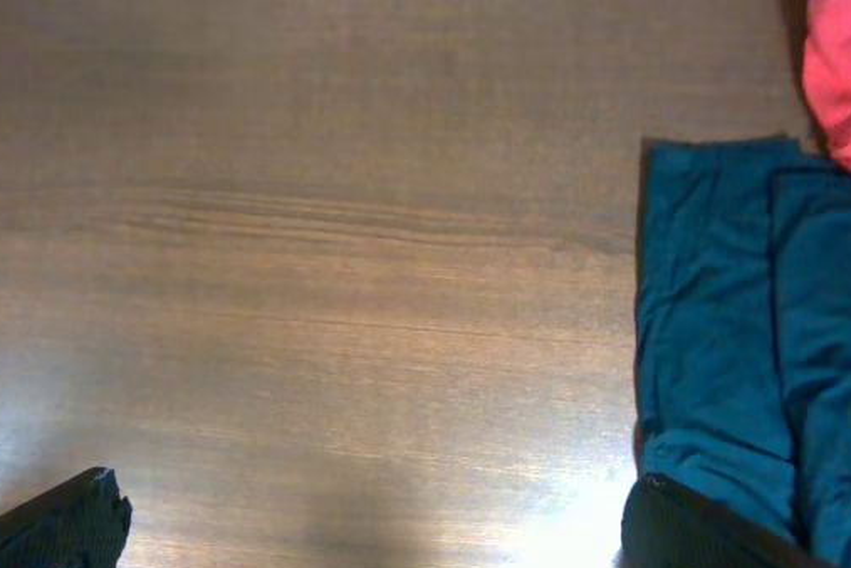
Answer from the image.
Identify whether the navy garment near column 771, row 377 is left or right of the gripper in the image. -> Going by the photo, right.
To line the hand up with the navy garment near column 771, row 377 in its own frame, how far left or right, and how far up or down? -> Shift 29.8 centimeters right and 15.1 centimeters down.
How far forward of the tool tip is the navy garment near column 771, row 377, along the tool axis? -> Around 27.6 centimeters forward.
